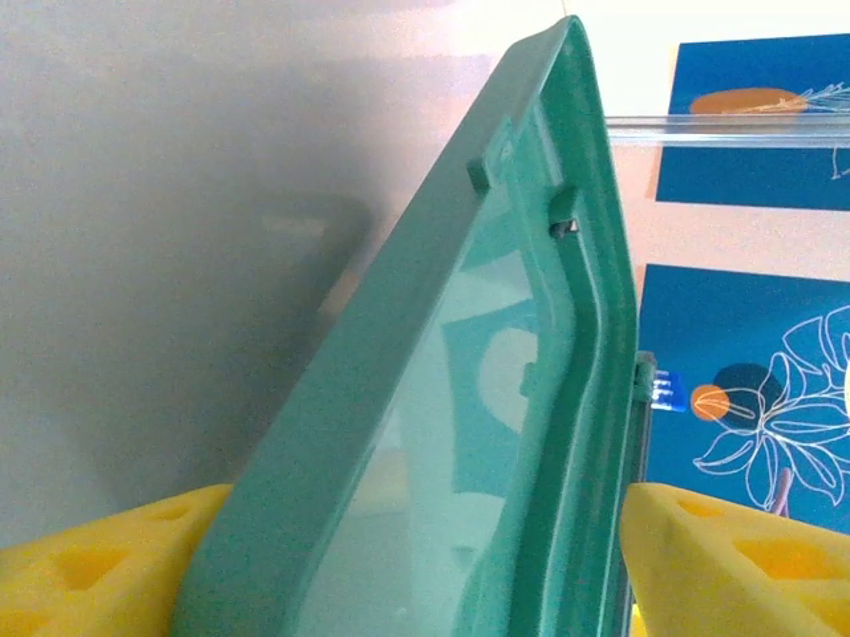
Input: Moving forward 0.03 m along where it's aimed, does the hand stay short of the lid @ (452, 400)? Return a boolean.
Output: true
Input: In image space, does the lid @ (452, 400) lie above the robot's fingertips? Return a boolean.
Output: true
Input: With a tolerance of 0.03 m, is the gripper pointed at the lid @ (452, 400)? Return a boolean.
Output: true
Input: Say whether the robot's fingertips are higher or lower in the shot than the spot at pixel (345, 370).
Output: lower
